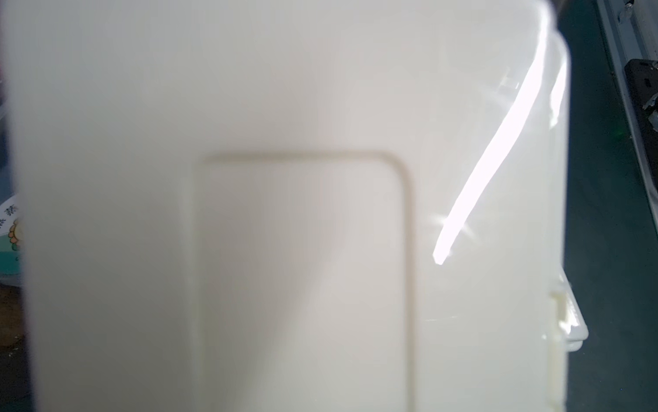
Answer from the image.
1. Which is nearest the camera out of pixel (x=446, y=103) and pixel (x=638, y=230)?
pixel (x=446, y=103)
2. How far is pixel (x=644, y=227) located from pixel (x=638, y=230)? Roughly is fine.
0.01 m
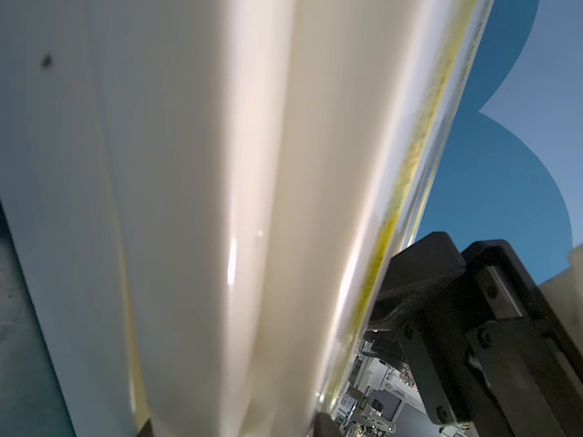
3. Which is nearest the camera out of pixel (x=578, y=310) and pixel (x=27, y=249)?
pixel (x=27, y=249)
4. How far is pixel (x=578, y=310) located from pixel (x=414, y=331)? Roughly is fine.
0.06 m
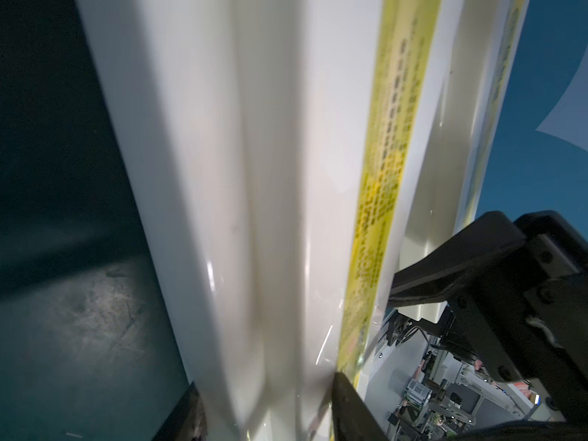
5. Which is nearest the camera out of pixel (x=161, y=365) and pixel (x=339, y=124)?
pixel (x=339, y=124)
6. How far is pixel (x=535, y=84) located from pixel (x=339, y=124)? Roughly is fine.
0.68 m
